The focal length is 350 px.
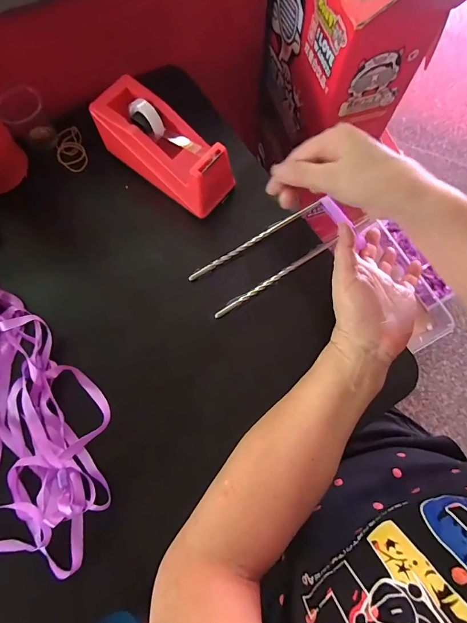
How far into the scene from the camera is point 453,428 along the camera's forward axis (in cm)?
106.9

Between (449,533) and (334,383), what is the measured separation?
122 millimetres

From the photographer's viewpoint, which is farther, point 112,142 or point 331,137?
point 112,142

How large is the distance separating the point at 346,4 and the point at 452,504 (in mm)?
441

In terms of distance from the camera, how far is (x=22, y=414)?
330mm

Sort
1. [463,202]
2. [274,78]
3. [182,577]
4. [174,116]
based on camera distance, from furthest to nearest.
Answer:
[274,78]
[174,116]
[463,202]
[182,577]

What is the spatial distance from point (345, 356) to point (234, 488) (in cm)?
14.0

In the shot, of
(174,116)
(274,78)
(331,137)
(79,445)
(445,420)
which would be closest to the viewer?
(331,137)

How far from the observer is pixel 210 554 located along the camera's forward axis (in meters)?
0.246

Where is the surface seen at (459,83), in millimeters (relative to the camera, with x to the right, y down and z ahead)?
(961, -971, 1491)

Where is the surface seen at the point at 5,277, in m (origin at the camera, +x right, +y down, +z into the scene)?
(-0.270, -0.040, 0.415)

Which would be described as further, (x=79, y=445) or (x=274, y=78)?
(x=274, y=78)

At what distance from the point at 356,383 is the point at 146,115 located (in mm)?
321

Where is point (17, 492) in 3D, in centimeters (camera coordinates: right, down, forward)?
(-19.4, 16.2, 31.4)

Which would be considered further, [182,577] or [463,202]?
[463,202]

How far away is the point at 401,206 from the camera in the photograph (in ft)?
0.923

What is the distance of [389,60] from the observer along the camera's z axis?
0.370 metres

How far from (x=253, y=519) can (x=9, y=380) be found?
267mm

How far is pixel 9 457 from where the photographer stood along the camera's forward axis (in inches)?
12.97

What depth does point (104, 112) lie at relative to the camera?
0.356m

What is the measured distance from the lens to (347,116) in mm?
440

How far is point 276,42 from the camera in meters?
0.487

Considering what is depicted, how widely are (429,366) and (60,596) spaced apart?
3.732 feet
